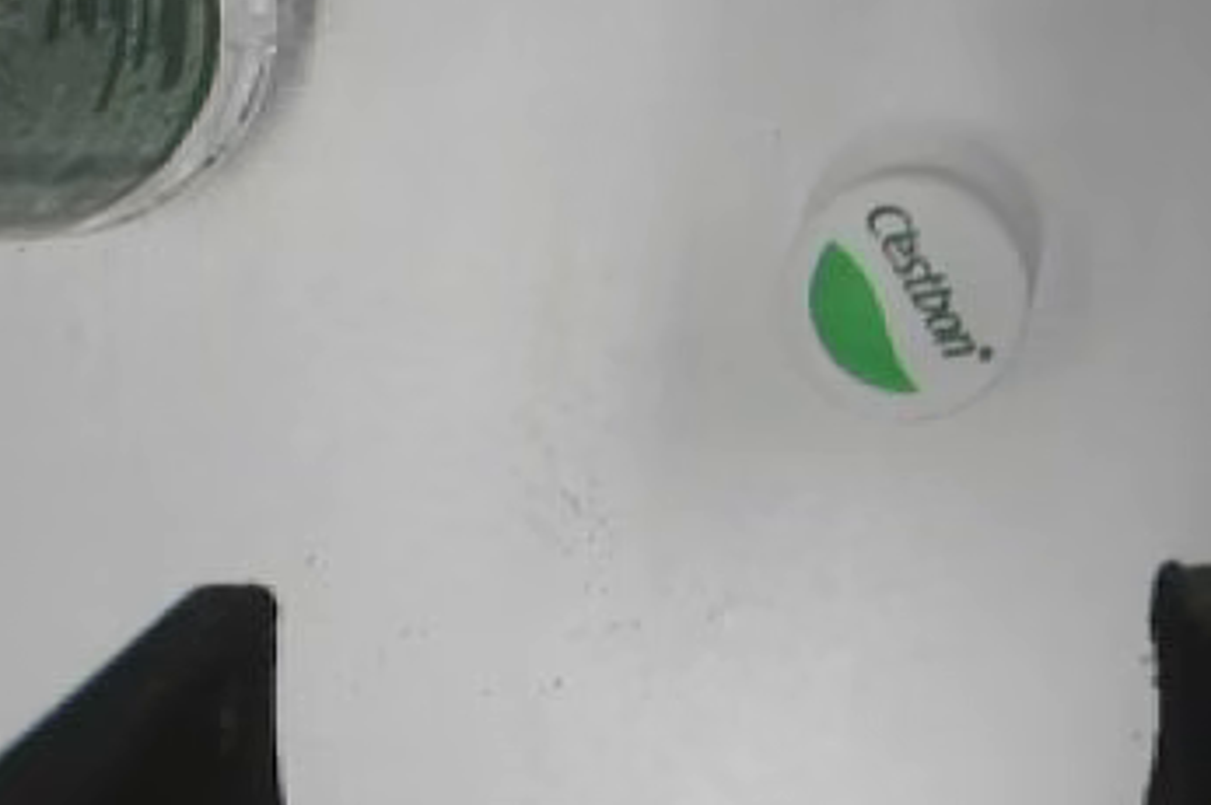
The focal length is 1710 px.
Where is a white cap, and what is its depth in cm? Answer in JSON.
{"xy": [908, 264], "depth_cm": 20.8}
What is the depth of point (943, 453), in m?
0.224
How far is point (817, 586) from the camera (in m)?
0.229
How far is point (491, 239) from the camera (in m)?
0.230
